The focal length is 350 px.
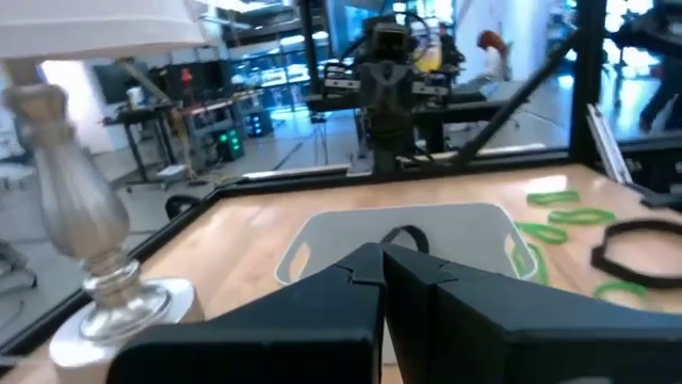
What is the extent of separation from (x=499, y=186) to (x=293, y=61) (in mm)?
4173

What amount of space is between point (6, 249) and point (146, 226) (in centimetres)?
88.0

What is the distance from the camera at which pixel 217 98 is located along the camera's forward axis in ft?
14.147

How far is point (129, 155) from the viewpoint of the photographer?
4.078m

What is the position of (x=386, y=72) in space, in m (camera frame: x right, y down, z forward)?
(0.058, -0.170, 0.475)

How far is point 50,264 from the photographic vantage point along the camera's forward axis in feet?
8.370

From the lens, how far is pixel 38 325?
0.364m

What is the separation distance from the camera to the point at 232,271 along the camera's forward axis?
0.452m

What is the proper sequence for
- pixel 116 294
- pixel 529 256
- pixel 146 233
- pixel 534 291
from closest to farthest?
pixel 534 291 < pixel 529 256 < pixel 116 294 < pixel 146 233

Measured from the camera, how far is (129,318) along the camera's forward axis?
1.023ft

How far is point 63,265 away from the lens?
2504 mm

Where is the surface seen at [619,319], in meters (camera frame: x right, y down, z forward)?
(0.038, 0.017, 0.047)

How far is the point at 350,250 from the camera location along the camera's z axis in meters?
0.383

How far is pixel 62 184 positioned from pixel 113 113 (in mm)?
4469

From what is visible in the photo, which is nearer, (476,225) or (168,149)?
(476,225)

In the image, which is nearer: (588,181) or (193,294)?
(193,294)

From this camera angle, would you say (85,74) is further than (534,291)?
Yes

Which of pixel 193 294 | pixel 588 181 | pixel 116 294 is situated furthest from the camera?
pixel 588 181

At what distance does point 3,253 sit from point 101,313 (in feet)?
9.336

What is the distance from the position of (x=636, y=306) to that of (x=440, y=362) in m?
0.336

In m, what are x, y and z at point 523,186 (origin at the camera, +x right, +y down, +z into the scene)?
(0.302, -0.016, 0.576)

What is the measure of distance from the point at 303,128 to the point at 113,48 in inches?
172.28

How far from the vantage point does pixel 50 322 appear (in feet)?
1.224
